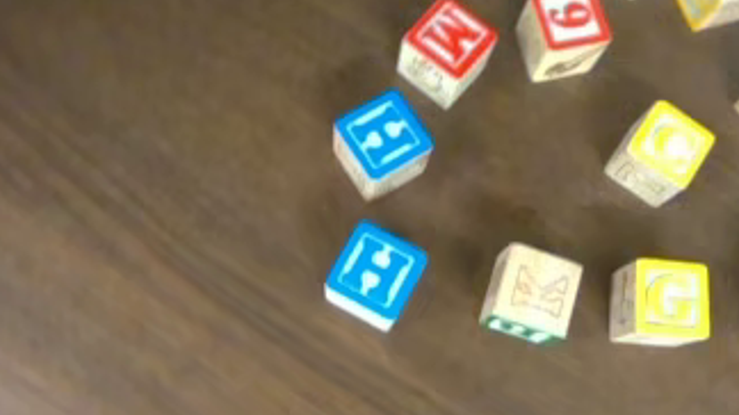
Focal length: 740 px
Q: Set the gripper width for the wooden block at (530, 302): how wide is it (mm)? Number only.
A: 33
